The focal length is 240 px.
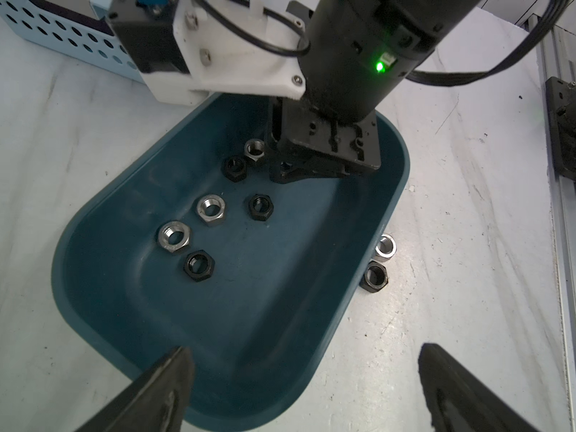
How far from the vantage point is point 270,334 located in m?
0.191

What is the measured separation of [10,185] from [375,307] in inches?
12.43

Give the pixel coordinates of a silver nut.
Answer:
(384, 249)

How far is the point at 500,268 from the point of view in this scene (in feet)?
0.830

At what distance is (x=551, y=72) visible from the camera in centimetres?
40.6

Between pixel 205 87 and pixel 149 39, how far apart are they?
0.028 m

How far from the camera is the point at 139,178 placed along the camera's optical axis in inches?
6.66

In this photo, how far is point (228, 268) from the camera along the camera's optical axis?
203 millimetres

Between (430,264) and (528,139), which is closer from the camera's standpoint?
(430,264)

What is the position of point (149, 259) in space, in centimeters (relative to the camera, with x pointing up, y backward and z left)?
(-3.2, -19.5, 10.9)

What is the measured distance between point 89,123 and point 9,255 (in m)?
0.118

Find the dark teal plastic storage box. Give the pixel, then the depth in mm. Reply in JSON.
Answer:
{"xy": [240, 317], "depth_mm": 192}

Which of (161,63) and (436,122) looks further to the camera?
(436,122)

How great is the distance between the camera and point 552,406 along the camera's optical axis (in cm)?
21.2

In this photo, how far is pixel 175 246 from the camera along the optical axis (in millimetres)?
195

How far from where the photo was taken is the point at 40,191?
201 millimetres

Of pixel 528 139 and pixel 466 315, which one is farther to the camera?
pixel 528 139

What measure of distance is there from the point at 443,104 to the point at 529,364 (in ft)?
0.977

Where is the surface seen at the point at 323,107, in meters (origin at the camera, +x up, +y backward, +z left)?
(0.057, -0.135, -0.020)
